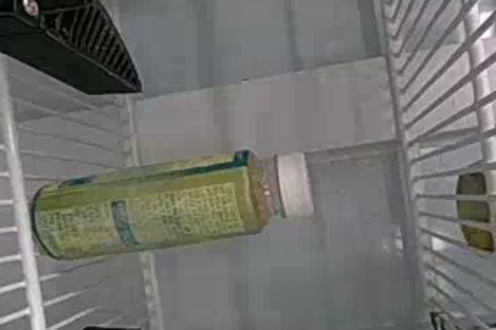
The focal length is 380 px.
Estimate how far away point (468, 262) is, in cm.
38.7
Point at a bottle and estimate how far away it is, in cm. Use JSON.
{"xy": [183, 202], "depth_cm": 22.9}
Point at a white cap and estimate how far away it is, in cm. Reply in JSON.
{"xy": [293, 176], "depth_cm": 23.3}
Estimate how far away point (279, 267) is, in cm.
40.8
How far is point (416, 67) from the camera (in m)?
0.36
